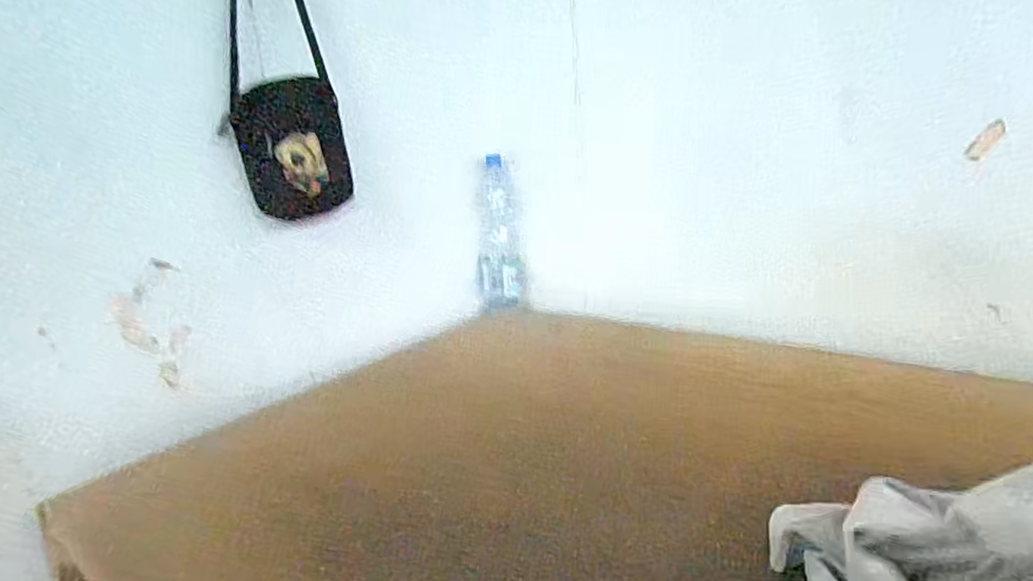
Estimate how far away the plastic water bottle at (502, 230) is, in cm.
132.2
